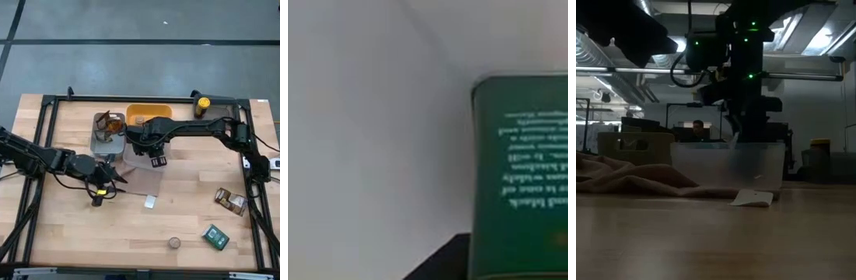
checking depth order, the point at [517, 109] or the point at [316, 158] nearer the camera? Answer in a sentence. Of the point at [517, 109] and the point at [316, 158], the shallower in depth is the point at [517, 109].
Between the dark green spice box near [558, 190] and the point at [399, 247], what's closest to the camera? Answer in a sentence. The nearer to the camera, of the dark green spice box near [558, 190] and the point at [399, 247], is the dark green spice box near [558, 190].
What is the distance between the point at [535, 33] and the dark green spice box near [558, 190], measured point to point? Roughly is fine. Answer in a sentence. From the point at [535, 33] to the dark green spice box near [558, 190] it is 0.06 m.
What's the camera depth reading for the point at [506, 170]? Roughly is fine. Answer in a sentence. The camera sees the point at [506, 170] at a depth of 0.10 m.
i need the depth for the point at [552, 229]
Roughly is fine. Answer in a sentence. From the look of it, the point at [552, 229] is 0.08 m from the camera.
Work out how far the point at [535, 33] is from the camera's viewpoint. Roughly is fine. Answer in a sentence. The camera's distance to the point at [535, 33] comes out to 0.14 m.
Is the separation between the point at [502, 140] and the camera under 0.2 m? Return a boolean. True
